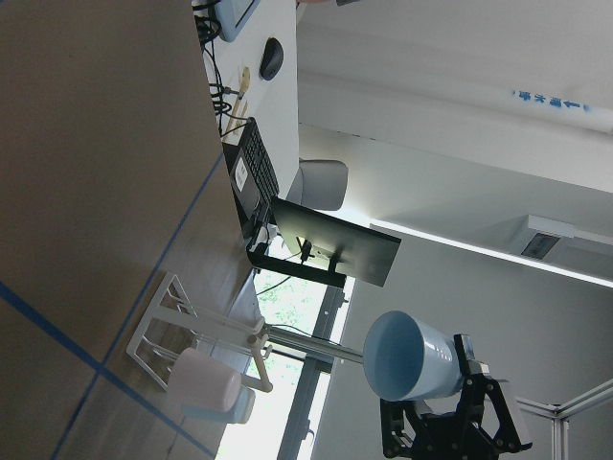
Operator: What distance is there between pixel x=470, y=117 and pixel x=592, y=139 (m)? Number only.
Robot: 0.61
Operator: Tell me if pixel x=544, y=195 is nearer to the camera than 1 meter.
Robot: no
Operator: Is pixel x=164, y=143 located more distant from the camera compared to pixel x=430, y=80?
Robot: no
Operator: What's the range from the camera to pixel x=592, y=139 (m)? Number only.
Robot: 2.27
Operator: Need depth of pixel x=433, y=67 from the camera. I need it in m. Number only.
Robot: 2.63
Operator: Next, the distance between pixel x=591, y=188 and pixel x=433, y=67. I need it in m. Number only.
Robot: 1.10
